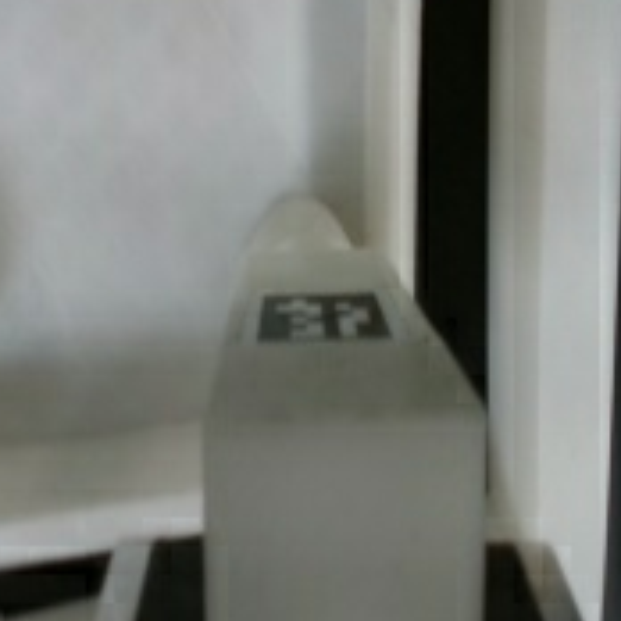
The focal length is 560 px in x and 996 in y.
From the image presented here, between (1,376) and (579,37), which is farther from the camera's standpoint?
(1,376)

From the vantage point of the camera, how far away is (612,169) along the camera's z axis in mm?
138

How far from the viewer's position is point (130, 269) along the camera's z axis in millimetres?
153

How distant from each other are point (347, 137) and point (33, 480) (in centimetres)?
10.0

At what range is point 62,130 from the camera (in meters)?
0.145

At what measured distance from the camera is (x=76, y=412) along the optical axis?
0.157m

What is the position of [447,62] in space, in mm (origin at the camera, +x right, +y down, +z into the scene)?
(38, -39, 157)

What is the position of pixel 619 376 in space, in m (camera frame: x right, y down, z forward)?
(0.097, 0.012, 0.182)

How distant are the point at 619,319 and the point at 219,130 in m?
0.127

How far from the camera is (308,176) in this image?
0.155 meters

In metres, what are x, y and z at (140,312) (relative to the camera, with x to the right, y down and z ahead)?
(-0.047, 0.000, 0.155)

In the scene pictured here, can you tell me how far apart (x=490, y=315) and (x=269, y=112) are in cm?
7.3

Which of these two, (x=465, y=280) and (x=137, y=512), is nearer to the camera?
(x=137, y=512)

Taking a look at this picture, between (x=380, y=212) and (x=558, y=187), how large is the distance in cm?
4.5

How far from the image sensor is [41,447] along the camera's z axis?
0.157m

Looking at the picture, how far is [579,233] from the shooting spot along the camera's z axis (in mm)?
140

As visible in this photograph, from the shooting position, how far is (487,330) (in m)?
0.172

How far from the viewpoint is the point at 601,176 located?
13.8cm

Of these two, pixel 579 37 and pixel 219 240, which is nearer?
pixel 579 37

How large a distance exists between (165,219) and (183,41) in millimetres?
27

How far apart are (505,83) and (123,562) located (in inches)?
4.61
